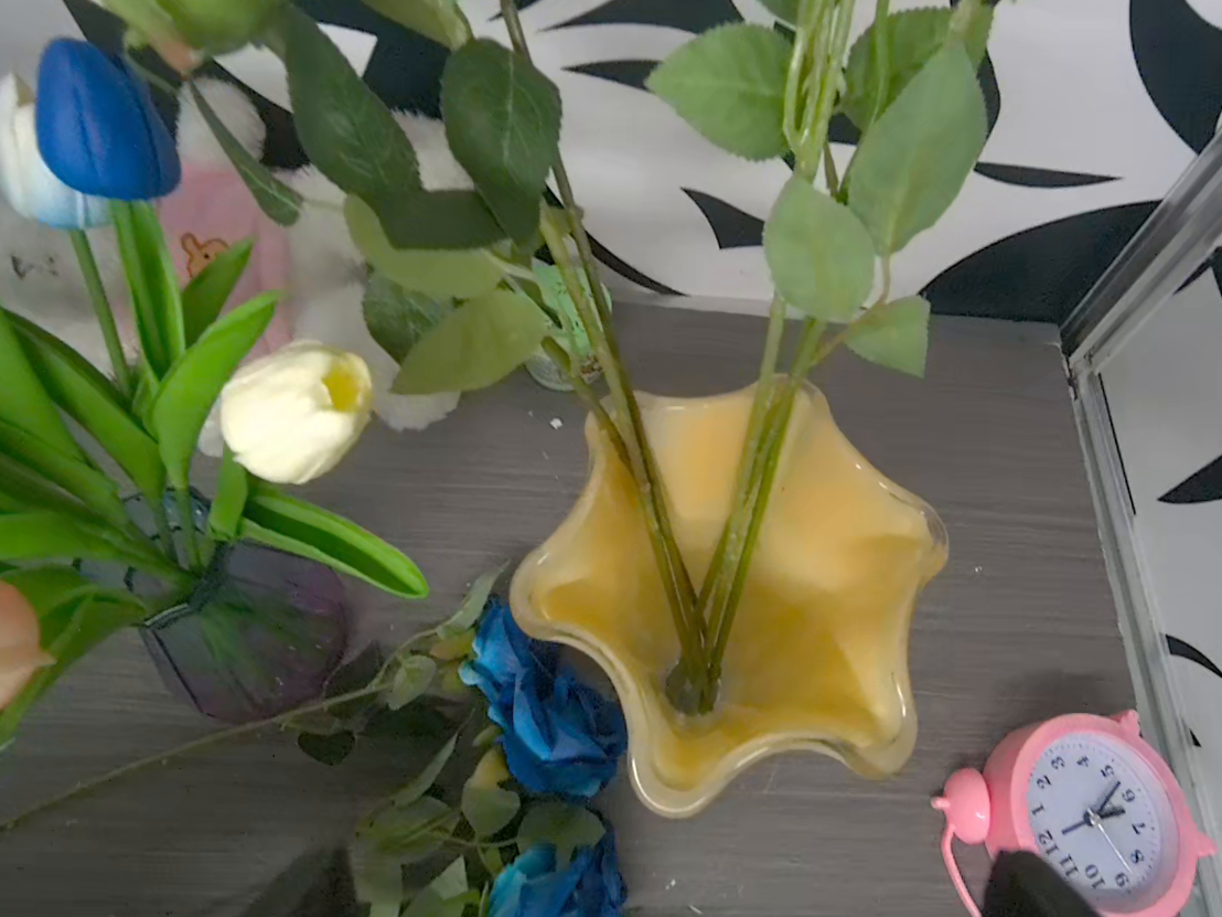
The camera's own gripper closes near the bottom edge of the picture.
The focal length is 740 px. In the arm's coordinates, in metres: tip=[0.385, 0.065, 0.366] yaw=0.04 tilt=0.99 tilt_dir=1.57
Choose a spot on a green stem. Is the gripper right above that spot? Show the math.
Green stem: at (121, 371)
Going straight down, the gripper lands at: (667, 911)
Error right in the picture ≈ -0.219 m
Error up in the picture ≈ 0.164 m
Picture right, in the arm's axes = (cos(yaw), sin(yaw)) = (cos(0.04), sin(0.04)) = (0.999, 0.040)
Picture up, in the arm's axes = (-sin(yaw), cos(yaw)) = (-0.040, 0.999)
Move = error right * picture right + error up * picture up = -0.219 * (0.999, 0.040) + 0.164 * (-0.040, 0.999) = (-0.225, 0.155) m
Goal = tip + move = (0.385, 0.065) + (-0.225, 0.155) = (0.160, 0.220) m
Distance to move = sqrt((-0.225)^2 + 0.155^2) = 0.273 m
Lined up (within 0.02 m)? 0.273 >= 0.02, so no
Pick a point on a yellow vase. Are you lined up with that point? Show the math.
Yellow vase: at (849, 546)
Going straight down, the gripper lands at: (667, 911)
Error right in the picture ≈ 0.062 m
Error up in the picture ≈ 0.112 m
Picture right, in the arm's axes = (cos(yaw), sin(yaw)) = (cos(0.04), sin(0.04)) = (0.999, 0.040)
Picture up, in the arm's axes = (-sin(yaw), cos(yaw)) = (-0.040, 0.999)
Move = error right * picture right + error up * picture up = 0.062 * (0.999, 0.040) + 0.112 * (-0.040, 0.999) = (0.057, 0.114) m
Goal = tip + move = (0.385, 0.065) + (0.057, 0.114) = (0.442, 0.179) m
Distance to move = sqrt(0.057^2 + 0.114^2) = 0.127 m
Lined up (within 0.02 m)? 0.127 >= 0.02, so no
